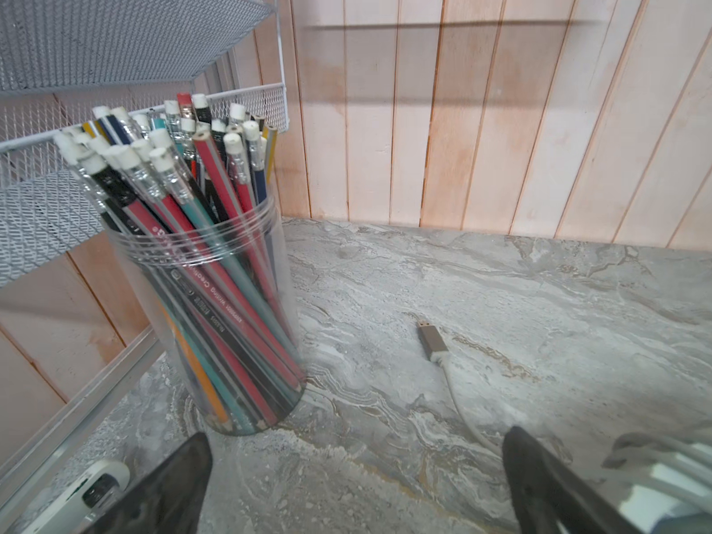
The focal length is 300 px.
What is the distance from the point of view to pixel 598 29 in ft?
1.116

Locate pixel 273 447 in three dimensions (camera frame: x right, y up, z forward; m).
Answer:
(-0.057, -0.116, 0.203)

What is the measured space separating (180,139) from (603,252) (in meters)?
0.468

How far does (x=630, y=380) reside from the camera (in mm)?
237

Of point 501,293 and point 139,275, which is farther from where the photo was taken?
point 501,293

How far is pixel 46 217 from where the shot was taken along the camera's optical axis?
0.445ft

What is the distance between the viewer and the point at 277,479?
0.187 meters

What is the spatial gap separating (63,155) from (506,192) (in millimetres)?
468

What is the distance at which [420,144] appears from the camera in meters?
0.434

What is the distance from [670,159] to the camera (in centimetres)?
38.1

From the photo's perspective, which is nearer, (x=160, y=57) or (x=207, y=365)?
(x=207, y=365)

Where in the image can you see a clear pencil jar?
[215,296]

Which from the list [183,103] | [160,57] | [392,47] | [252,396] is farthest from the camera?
[392,47]

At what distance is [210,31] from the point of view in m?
0.277

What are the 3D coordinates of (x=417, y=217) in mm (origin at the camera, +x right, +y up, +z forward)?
(99, 74, 486)

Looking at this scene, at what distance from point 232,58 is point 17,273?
39.4 cm

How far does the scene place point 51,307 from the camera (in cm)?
26.4

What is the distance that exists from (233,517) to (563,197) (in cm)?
50.1
